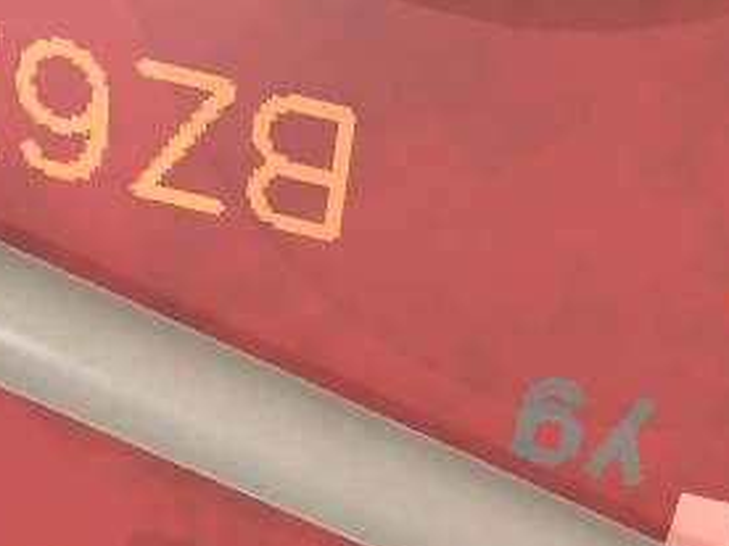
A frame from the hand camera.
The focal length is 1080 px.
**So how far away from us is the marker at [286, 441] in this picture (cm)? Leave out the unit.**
11.3

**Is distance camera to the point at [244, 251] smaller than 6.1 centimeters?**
no

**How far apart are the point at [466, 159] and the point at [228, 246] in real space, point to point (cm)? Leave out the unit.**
2.8

